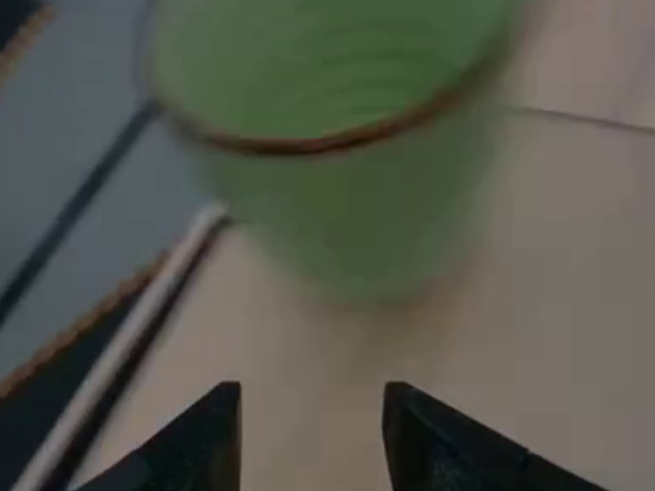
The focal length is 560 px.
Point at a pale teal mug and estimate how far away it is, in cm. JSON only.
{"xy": [326, 178], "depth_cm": 12.0}
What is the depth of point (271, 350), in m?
0.203
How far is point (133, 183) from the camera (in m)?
1.540
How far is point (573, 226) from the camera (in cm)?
19.4
